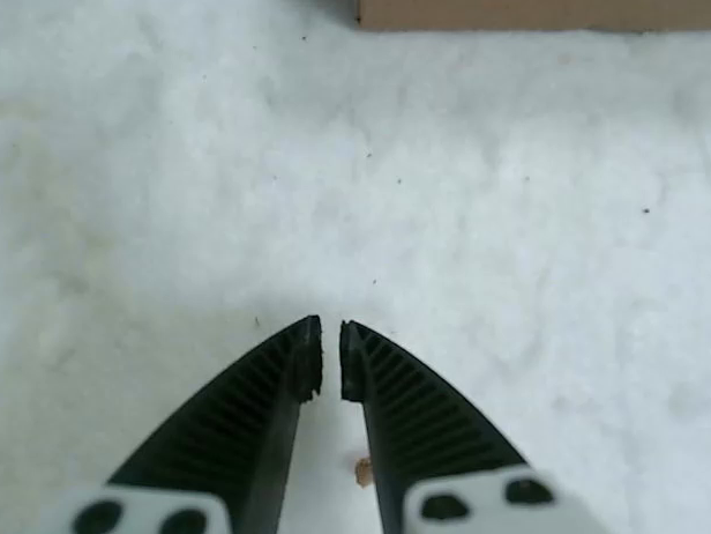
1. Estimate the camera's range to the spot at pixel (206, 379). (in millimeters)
Approximately 137 millimeters.
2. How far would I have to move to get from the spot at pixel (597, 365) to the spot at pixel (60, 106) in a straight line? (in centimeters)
About 16.2 centimeters.
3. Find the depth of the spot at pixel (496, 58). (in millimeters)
144 millimeters or so.
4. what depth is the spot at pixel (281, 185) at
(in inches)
Its depth is about 5.6 inches.
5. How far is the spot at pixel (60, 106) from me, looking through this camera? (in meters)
0.149 meters.
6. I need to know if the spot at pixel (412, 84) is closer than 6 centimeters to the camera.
No
